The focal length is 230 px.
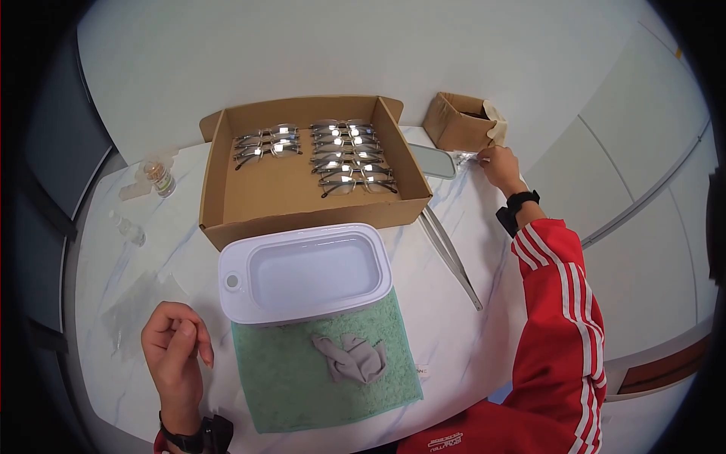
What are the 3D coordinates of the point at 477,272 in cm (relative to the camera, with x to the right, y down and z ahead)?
(18.9, 7.9, 37.6)

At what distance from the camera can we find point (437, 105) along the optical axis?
0.461 meters

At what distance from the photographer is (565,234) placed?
0.881ft

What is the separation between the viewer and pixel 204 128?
1.187 feet

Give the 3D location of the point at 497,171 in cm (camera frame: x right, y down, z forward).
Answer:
(25.4, -11.2, 40.6)

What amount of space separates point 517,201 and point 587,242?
4.858ft

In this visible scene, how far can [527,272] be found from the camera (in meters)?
0.305

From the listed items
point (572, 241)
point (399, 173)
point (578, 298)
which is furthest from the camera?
point (399, 173)

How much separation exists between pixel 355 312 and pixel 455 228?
0.784ft

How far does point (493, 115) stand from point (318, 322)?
604 millimetres

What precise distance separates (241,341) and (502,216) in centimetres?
50.0

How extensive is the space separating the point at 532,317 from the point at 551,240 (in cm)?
11.4

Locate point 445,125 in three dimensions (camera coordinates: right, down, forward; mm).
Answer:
(169, -228, 466)

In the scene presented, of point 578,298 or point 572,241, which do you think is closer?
point 578,298

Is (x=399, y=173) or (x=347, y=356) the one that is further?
(x=399, y=173)

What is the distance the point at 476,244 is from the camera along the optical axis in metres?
0.410

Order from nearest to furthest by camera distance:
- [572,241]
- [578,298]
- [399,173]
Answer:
1. [578,298]
2. [572,241]
3. [399,173]

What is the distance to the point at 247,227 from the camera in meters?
0.255

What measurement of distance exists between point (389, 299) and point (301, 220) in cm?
16.9

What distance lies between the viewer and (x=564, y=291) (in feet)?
0.720

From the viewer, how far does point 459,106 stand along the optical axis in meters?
0.485

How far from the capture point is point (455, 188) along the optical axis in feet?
1.527

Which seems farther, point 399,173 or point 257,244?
point 399,173
